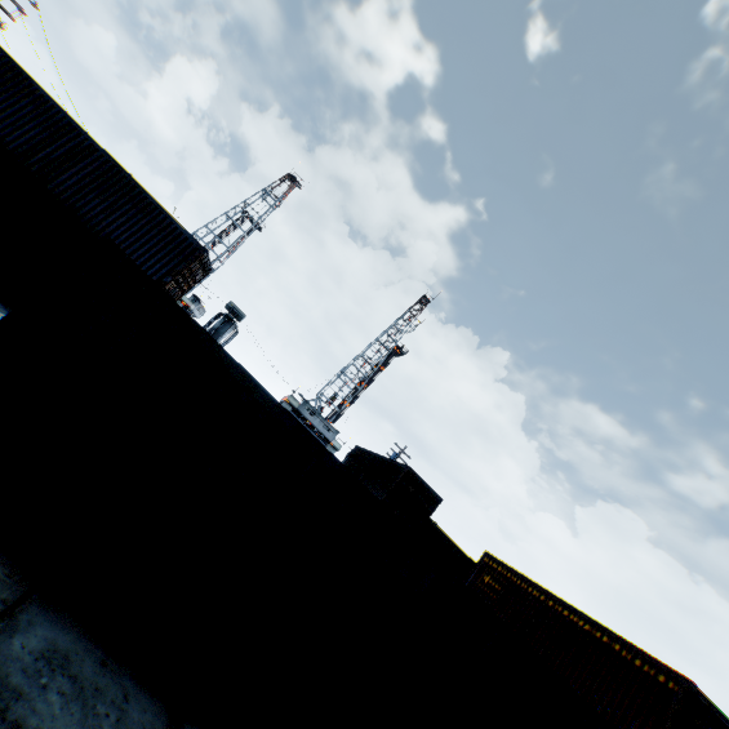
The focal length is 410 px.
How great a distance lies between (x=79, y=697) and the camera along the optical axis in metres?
3.69

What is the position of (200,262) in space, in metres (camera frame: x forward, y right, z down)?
(17.95, -7.30, -4.59)

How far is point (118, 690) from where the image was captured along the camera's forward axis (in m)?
4.08

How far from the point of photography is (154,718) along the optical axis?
4.17m

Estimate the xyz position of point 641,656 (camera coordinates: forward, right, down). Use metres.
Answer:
(15.35, 9.82, 10.28)

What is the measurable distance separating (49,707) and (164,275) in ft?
52.6

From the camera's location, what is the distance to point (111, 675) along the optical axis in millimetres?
4160

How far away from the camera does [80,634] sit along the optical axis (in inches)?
168

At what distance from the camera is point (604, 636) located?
1678 cm

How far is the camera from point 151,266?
55.0ft

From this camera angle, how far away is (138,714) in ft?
13.3

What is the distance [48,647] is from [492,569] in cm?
2424

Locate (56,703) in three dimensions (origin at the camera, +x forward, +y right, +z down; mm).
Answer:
(3472, -2535, 2761)

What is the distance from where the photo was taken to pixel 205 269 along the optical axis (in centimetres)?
1900
